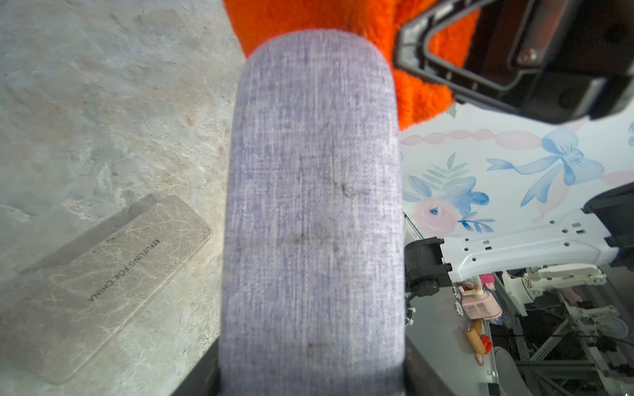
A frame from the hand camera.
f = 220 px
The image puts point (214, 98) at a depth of 40.8 cm.
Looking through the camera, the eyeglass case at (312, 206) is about 6.4 cm away.
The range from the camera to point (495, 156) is 55.6 cm.
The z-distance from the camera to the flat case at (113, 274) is 19.6 cm.
